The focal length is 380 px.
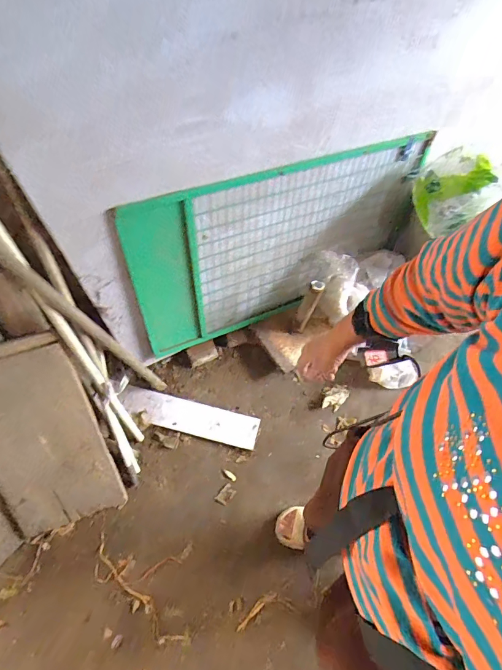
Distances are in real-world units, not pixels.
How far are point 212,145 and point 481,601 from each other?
0.956 m

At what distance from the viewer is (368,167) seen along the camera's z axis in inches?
46.53

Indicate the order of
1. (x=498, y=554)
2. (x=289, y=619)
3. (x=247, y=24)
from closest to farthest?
(x=498, y=554) < (x=247, y=24) < (x=289, y=619)

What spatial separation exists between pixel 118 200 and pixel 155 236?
0.142 metres

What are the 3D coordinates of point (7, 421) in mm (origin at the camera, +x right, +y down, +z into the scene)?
(-674, 238, 1043)

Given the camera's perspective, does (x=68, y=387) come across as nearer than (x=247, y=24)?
No

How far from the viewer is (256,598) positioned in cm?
111.0

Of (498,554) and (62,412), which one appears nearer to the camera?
(498,554)

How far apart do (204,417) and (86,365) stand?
451 millimetres

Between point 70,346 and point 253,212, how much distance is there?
0.645 meters

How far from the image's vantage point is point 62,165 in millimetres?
798

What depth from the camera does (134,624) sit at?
1077 millimetres

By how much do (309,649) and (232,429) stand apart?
64.3 centimetres

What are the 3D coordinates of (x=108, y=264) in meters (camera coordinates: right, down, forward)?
(-0.385, -0.190, 1.022)

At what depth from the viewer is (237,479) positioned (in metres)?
1.256

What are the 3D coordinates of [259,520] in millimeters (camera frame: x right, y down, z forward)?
(27, 598, 1216)

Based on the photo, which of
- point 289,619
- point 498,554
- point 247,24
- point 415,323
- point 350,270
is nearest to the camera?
point 498,554

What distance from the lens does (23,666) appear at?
1.012 m

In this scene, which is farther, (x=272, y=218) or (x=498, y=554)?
(x=272, y=218)

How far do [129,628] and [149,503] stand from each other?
1.070 ft

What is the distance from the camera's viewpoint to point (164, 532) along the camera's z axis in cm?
118.5

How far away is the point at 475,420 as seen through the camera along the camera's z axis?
0.232m

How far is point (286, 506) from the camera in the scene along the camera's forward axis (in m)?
1.237
